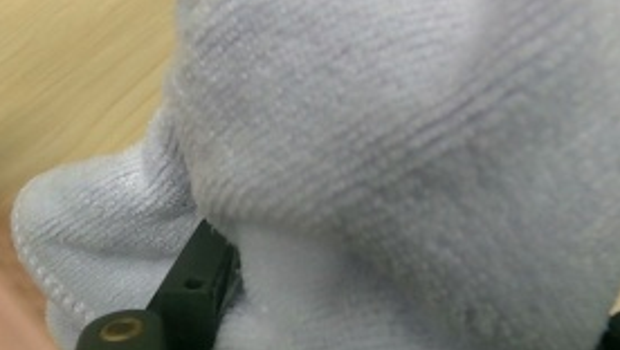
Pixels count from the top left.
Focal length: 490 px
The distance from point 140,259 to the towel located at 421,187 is 66mm.
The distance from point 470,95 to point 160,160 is 59mm.
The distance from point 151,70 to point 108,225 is 220mm.
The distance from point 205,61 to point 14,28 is 289mm.
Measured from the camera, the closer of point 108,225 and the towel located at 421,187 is the towel located at 421,187.
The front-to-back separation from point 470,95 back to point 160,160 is 38mm.
